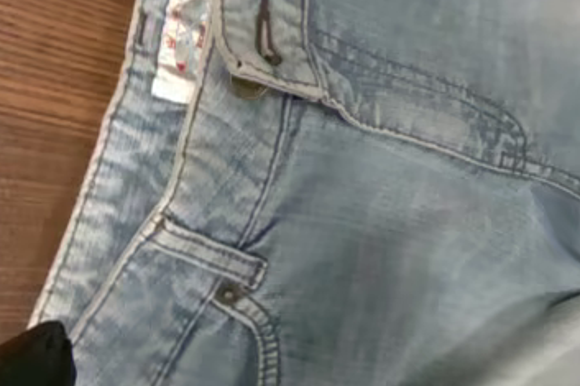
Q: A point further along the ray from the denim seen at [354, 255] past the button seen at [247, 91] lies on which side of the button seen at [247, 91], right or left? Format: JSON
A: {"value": "left"}
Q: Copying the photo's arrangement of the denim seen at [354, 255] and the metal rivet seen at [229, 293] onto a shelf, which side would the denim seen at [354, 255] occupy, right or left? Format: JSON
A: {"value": "right"}
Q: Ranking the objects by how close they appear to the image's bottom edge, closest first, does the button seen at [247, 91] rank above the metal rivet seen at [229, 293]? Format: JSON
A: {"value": "no"}
